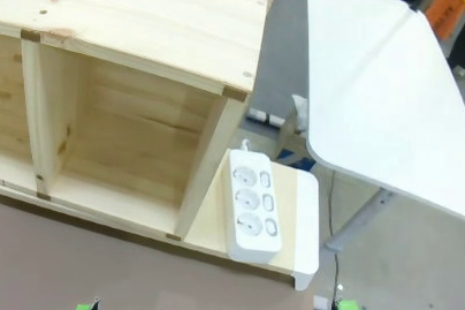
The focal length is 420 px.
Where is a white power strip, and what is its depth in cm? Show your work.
Position in the image: (254, 205)
Endpoints: (227, 206), (276, 206)
Size in the image = 276 - 227 = 49 px
Real size ~ 7.3 cm
Distance from the camera = focal length * real size / size in the image = 420 * 7.3 / 49 = 62.6 cm
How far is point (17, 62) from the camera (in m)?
0.59
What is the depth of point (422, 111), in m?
1.08
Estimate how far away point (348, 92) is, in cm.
102.1
